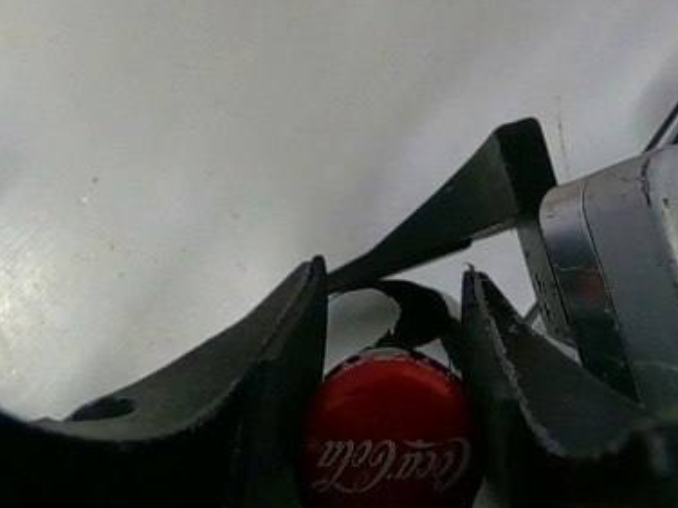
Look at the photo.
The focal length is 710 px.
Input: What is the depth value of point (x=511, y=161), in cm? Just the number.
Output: 15.6
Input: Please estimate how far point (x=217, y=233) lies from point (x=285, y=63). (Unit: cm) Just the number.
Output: 12.0
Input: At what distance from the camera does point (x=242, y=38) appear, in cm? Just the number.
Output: 46.4
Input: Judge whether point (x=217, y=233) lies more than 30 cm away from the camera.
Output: Yes.
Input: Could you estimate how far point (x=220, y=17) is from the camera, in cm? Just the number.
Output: 46.0
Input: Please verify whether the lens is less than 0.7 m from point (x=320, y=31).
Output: Yes.
